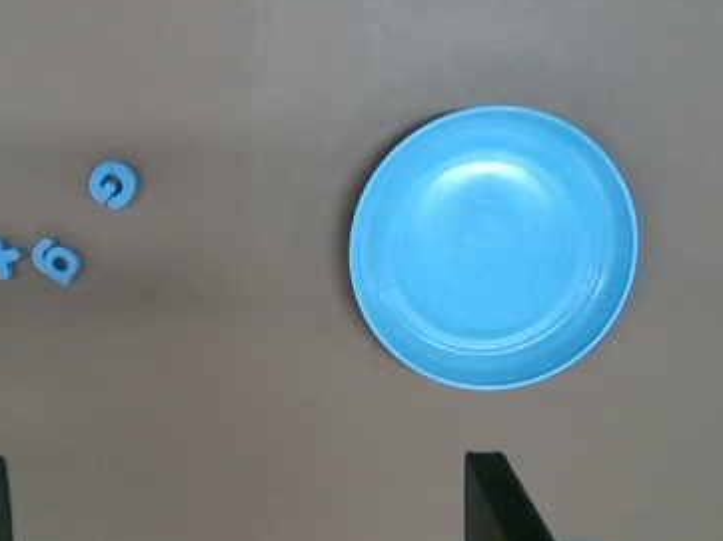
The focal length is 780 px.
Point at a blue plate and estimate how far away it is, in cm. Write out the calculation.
Location: (494, 234)
Endpoints: (350, 247), (636, 247)
Size in the image = 636 - 350 = 286 px
True size ≈ 19.7 cm
Distance from the camera = focal length * true size / size in the image = 780 * 19.7 / 286 = 53.7 cm
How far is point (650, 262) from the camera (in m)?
0.55
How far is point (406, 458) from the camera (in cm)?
57.2
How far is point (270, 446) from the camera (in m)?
0.57
